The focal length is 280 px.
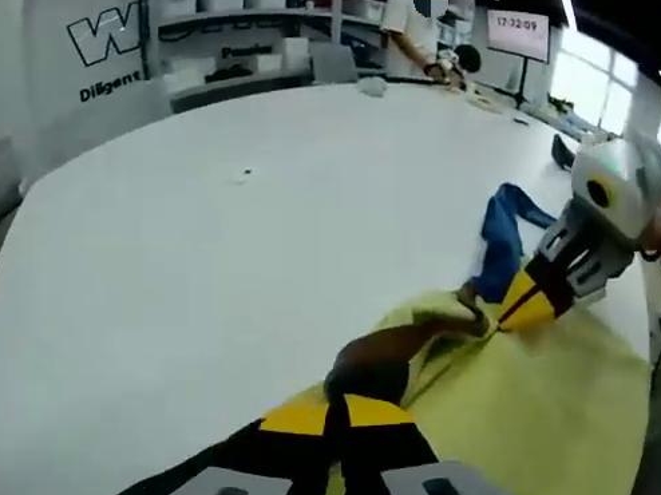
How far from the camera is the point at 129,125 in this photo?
0.71 meters

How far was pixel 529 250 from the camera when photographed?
0.930ft

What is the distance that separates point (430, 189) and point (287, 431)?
0.36m

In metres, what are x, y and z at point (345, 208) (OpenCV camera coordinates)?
(0.017, -0.044, 0.316)

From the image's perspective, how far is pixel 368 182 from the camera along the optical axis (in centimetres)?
36.6

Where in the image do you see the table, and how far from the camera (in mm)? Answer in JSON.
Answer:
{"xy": [181, 258], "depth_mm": 245}

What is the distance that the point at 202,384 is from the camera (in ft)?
0.52

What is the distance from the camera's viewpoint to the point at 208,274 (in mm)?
231

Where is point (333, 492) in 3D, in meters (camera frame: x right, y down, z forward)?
(0.003, 0.127, 0.107)

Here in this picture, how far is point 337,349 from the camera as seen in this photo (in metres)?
0.18

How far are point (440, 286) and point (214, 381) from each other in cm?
19.4

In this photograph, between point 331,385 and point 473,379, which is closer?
point 331,385

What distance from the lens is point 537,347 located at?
0.18 m

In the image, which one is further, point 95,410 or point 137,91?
point 137,91

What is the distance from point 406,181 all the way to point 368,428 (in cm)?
35.1

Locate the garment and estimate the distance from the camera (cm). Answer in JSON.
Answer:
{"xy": [517, 419], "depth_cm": 13.8}

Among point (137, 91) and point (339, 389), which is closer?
point (339, 389)

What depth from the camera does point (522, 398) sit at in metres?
0.15

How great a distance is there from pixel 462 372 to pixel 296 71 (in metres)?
2.49
